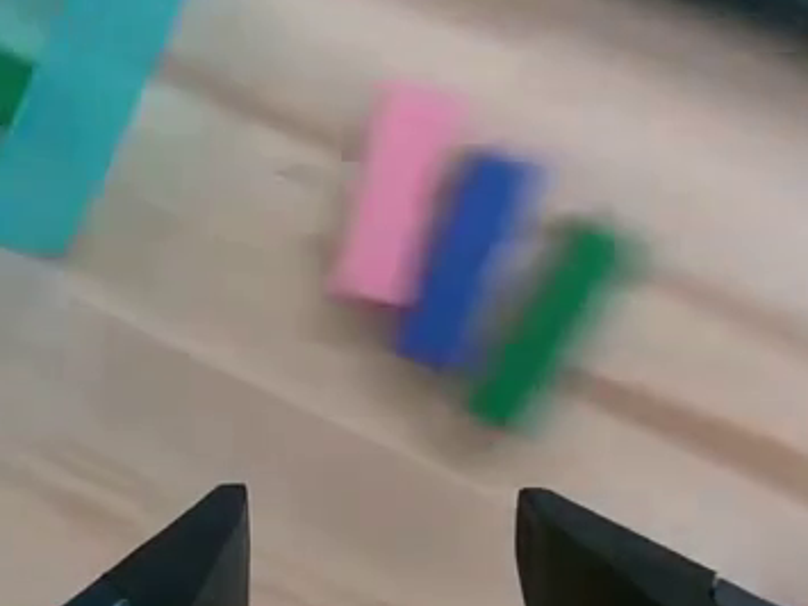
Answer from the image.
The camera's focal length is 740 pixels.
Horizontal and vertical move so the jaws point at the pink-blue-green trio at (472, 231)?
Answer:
Right: 3.5 cm, up: 1.8 cm.
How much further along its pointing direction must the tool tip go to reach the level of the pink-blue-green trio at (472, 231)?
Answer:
15.5 cm.
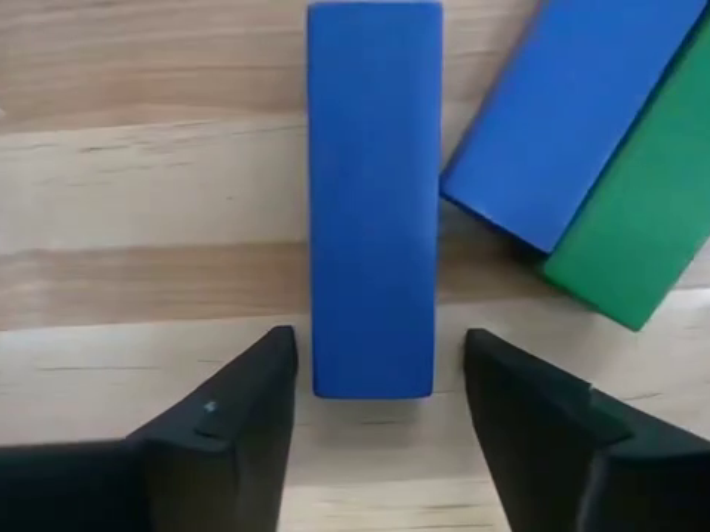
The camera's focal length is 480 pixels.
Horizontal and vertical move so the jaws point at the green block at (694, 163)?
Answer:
Right: 5.3 cm, up: 4.3 cm.
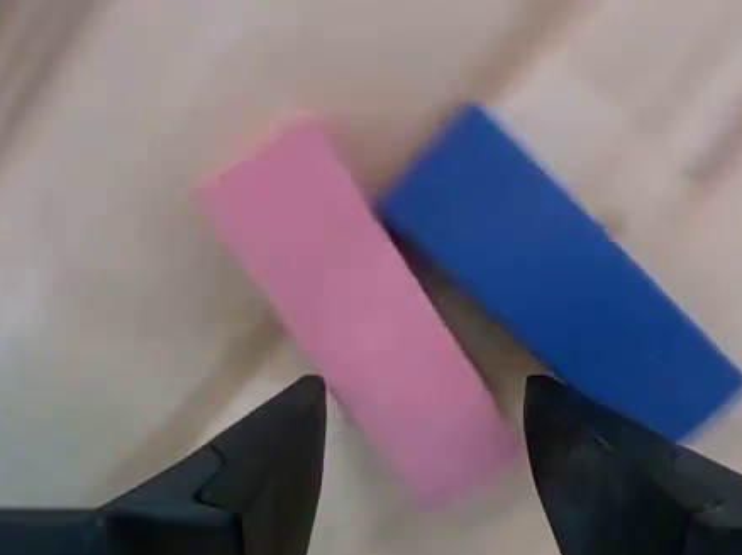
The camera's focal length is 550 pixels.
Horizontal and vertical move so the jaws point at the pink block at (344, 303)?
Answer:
Left: 1.6 cm, up: 2.4 cm.
